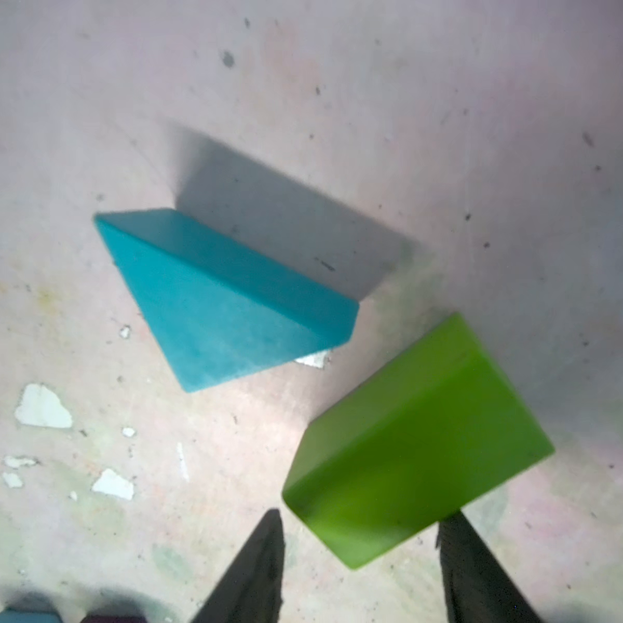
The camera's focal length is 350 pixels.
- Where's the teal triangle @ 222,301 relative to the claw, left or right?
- left
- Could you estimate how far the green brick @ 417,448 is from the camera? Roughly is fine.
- 0.08 m
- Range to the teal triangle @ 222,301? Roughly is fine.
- 0.07 m
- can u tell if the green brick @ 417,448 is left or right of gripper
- right
